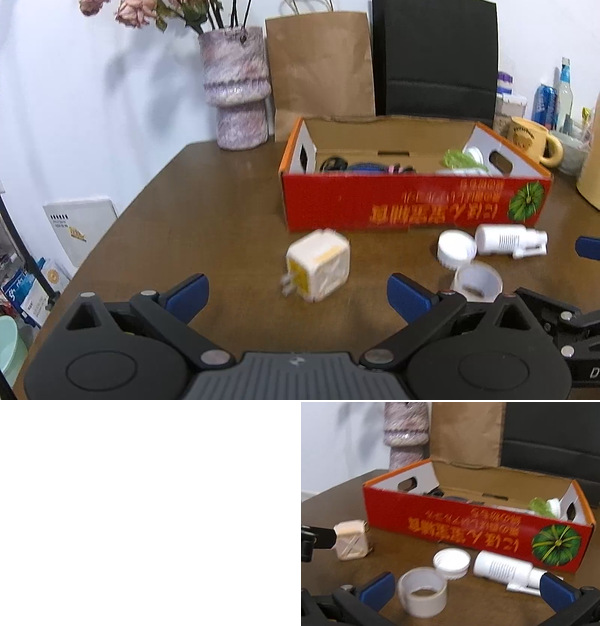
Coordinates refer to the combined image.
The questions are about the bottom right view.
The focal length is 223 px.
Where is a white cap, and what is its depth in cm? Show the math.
Location: (452, 563)
Edges: (432, 564), (469, 564)
Size in pixels = 469 − 432 = 37 px
Real size ≈ 4.2 cm
Depth = focal length × real size ÷ size in pixels = 223 × 4.2 ÷ 37 = 25.3 cm
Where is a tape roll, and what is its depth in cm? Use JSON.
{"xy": [422, 591], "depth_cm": 22.1}
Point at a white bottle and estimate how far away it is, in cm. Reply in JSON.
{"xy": [505, 568], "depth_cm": 22.9}
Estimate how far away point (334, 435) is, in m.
0.75
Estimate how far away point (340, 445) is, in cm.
75.9
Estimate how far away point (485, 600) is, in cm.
21.9
